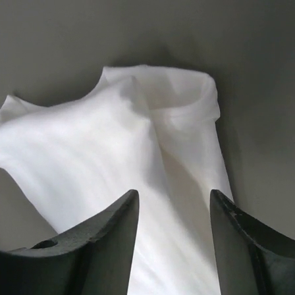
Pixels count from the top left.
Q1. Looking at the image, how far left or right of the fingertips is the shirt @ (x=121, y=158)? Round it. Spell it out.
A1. Left four centimetres.

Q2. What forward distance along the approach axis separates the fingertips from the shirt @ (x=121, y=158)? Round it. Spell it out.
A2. Three centimetres.

